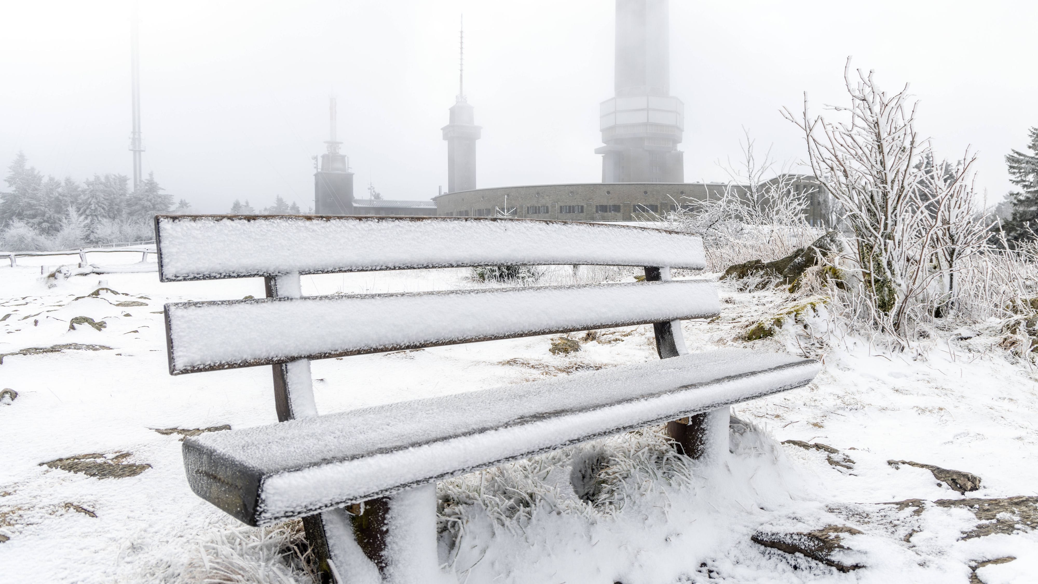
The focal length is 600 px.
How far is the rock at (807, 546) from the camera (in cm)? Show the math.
Edge pixels: (756, 531), (863, 566)
Physical span ≈ 25.0 cm
Span in pixels = √((863 - 756)² + (566 - 531)²) = 113 px
Depth = focal length · physical span / span in pixels = 600 · 25.0 / 113 = 132.7 cm
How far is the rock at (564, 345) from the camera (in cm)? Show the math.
Edge pixels: (549, 349), (580, 347)
Physical span ≈ 20.3 cm
Span in pixels = √((580 - 549)² + (349 - 347)²) = 31 px
Depth = focal length · physical span / span in pixels = 600 · 20.3 / 31 = 392.9 cm
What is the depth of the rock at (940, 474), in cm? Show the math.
Edge pixels: (888, 464), (980, 483)
Physical span ≈ 26.1 cm
Span in pixels = √((980 - 888)² + (483 - 464)²) = 94 px
Depth = focal length · physical span / span in pixels = 600 · 26.1 / 94 = 166.6 cm
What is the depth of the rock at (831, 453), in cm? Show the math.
Edge pixels: (788, 439), (852, 468)
Physical span ≈ 23.7 cm
Span in pixels = √((852 - 788)² + (468 - 439)²) = 70 px
Depth = focal length · physical span / span in pixels = 600 · 23.7 / 70 = 203.1 cm
